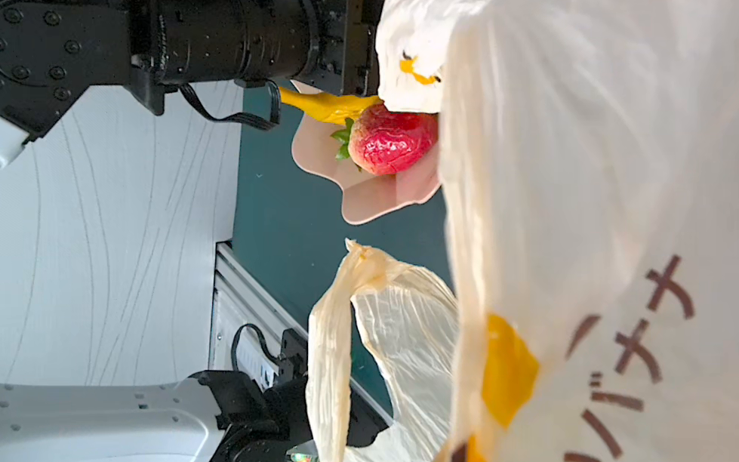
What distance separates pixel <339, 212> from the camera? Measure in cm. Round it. 55 centimeters
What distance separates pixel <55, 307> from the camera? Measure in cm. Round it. 74 centimeters
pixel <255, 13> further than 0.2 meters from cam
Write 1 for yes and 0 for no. 1
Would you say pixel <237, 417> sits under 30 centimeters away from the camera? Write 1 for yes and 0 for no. 0
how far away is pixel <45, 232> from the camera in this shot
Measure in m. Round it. 0.69 meters
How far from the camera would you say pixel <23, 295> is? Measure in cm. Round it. 71 centimeters
